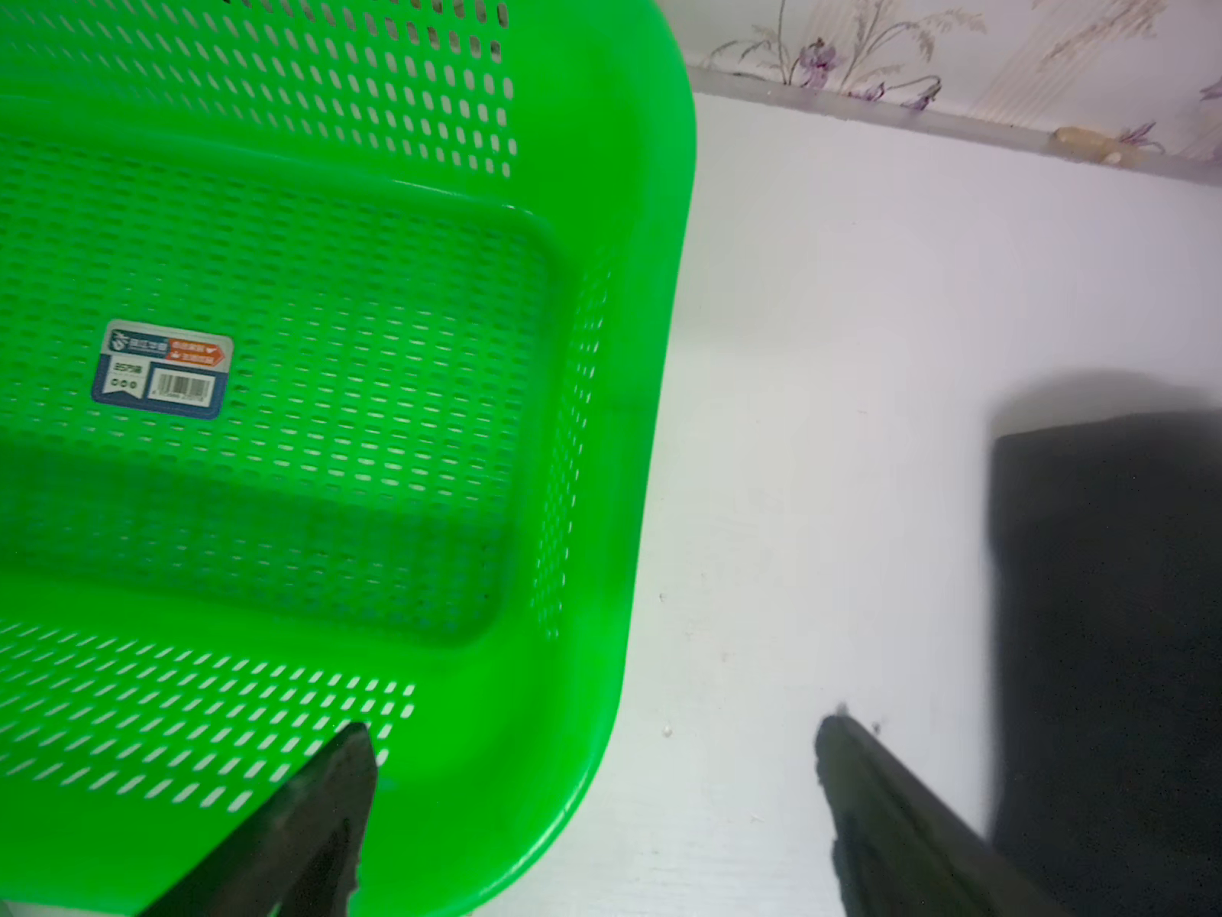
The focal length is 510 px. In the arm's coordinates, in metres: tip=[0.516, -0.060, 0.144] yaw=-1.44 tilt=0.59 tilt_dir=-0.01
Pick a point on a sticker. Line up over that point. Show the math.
Sticker: pixel (162, 367)
Spot straight below the gripper: (591, 678)
Error right in the picture ~ -0.179 m
Error up in the picture ~ 0.099 m
Picture right, in the arm's axes = (cos(yaw), sin(yaw)) = (cos(-1.44), sin(-1.44)) = (0.130, -0.991)
Picture up, in the arm's axes = (-sin(yaw), cos(yaw)) = (0.991, 0.130)
Move = error right * picture right + error up * picture up = -0.179 * (0.130, -0.991) + 0.099 * (0.991, 0.130) = (0.075, 0.190) m
New position = tip + move = (0.516, -0.060) + (0.075, 0.190) = (0.591, 0.130) m
Distance to move = sqrt(0.075**2 + 0.190**2) = 0.204 m
Lined up before the move (within 0.02 m)? 0.204 >= 0.02, so no
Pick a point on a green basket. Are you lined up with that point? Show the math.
Green basket: pixel (386, 189)
Spot straight below the gripper: (591, 678)
Error right in the picture ~ -0.087 m
Error up in the picture ~ 0.177 m
Picture right, in the arm's axes = (cos(yaw), sin(yaw)) = (cos(-1.44), sin(-1.44)) = (0.130, -0.991)
Picture up, in the arm's axes = (-sin(yaw), cos(yaw)) = (0.991, 0.130)
Move = error right * picture right + error up * picture up = -0.087 * (0.130, -0.991) + 0.177 * (0.991, 0.130) = (0.164, 0.109) m
New position = tip + move = (0.516, -0.060) + (0.164, 0.109) = (0.680, 0.049) m
Distance to move = sqrt(0.164**2 + 0.109**2) = 0.197 m
Lined up (within 0.02 m)? 0.197 >= 0.02, so no
